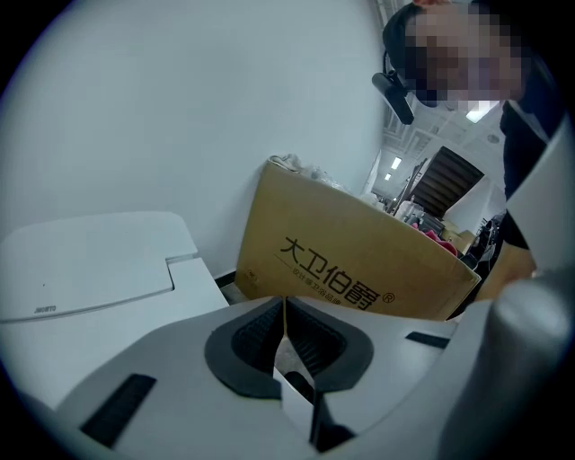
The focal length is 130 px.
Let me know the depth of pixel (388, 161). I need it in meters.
3.726 m or so.
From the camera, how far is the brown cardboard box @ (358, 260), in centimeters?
33.0 cm from the camera.
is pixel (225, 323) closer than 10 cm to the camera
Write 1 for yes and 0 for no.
1
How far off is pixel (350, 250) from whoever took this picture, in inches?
Close to 13.4 in.
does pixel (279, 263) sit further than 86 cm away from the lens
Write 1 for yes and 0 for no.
0
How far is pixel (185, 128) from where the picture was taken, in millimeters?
Maybe 234 mm.
